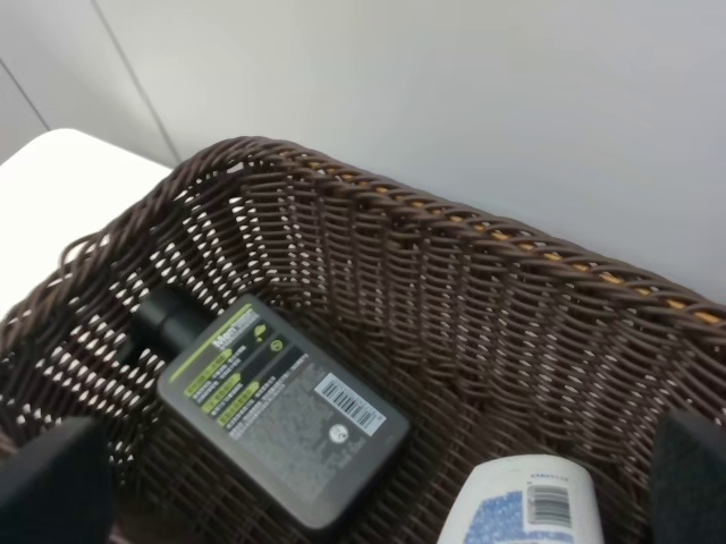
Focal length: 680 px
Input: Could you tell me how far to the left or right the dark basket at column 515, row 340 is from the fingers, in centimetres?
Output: 6.2 cm to the right
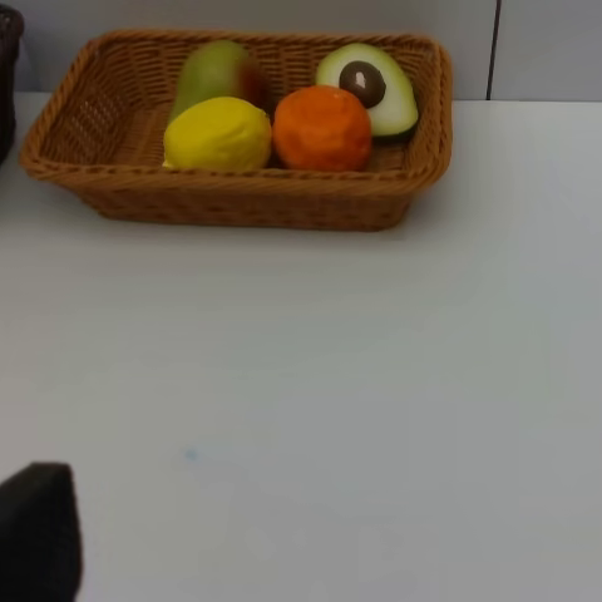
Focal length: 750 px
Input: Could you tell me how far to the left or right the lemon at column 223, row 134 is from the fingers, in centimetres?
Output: 9.7 cm to the left
